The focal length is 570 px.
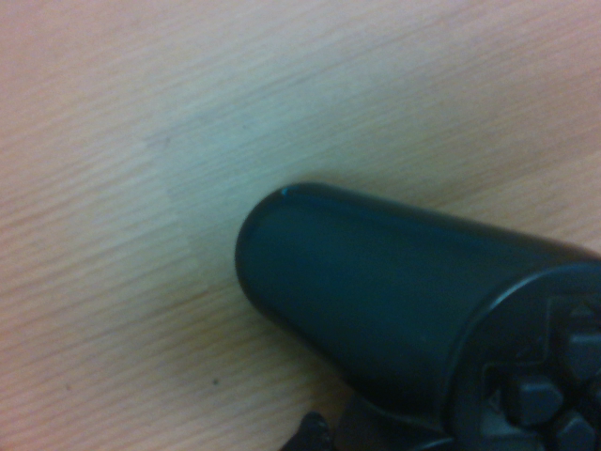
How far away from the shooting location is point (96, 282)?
0.143 metres

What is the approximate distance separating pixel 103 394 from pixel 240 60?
0.296ft

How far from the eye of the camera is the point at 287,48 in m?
0.140

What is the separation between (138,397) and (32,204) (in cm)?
5.5

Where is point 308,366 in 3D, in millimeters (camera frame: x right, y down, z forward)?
(2, 37, 145)

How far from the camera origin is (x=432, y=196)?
144 mm

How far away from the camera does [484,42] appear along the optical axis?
142 mm

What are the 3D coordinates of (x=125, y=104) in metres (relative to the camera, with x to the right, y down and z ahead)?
(-0.043, -0.028, 0.140)

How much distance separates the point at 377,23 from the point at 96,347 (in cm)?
10.7

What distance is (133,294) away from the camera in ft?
0.470

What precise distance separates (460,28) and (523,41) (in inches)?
0.63

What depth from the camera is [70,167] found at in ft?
0.462

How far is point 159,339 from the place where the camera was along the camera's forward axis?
144mm

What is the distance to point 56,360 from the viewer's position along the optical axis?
14.4 cm
